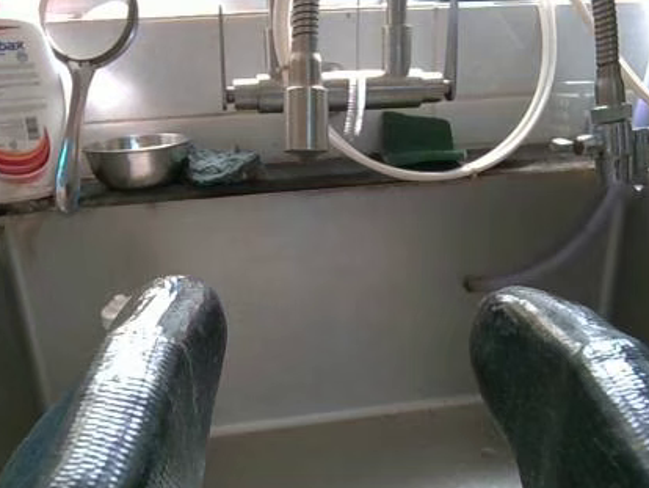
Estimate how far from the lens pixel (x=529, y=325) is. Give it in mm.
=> 86 mm
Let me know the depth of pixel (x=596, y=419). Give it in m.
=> 0.065 m
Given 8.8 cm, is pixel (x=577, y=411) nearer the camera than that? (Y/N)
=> Y
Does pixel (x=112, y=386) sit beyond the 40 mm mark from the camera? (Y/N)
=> Y
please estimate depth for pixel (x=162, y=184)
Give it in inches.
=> 19.8 in
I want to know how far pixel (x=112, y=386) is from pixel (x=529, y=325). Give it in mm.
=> 55 mm
